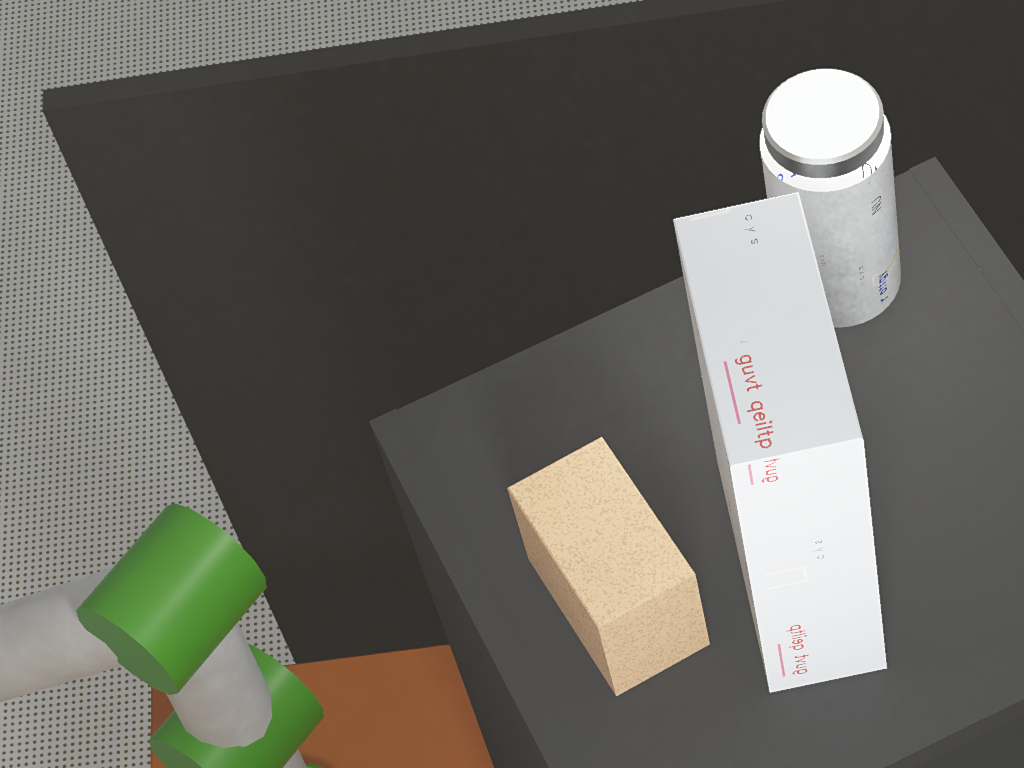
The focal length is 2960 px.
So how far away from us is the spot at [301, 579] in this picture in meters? 2.81 meters
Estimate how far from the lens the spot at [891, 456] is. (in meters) 1.47 meters
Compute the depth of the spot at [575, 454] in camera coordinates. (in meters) 1.42 meters
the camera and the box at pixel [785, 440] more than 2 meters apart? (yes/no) no
